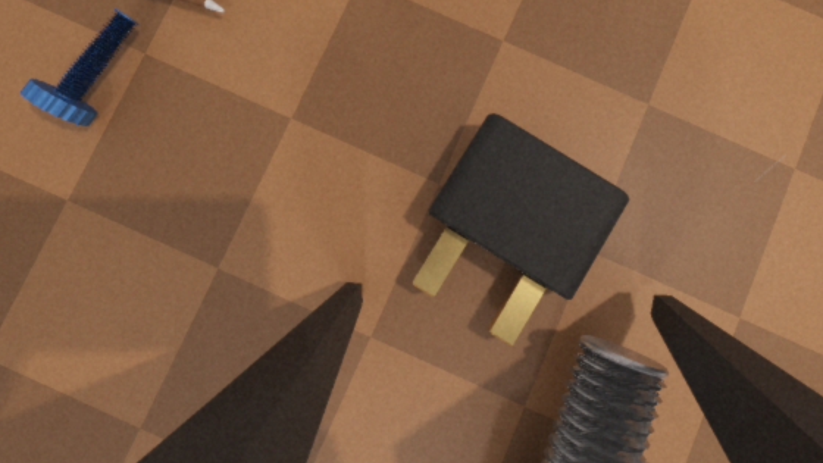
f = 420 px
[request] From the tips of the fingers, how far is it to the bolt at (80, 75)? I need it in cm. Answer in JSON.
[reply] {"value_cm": 11.9}
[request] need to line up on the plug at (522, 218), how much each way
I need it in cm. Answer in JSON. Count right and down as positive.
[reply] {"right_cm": 0.3, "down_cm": -2.2}
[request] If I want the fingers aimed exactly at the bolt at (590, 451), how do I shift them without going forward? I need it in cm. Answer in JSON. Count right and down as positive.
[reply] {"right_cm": 1.6, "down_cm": 1.9}
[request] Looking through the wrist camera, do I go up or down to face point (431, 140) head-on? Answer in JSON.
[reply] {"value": "up"}
